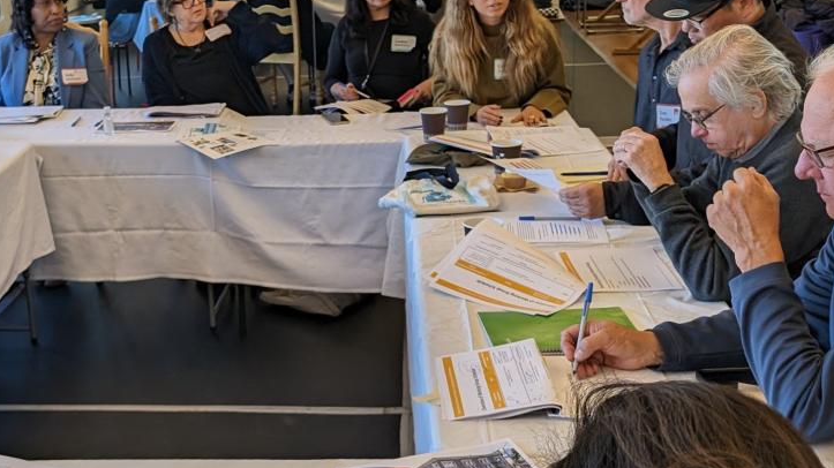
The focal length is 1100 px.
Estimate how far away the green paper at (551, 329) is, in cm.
198.7
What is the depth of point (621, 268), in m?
2.271
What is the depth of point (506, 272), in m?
2.248
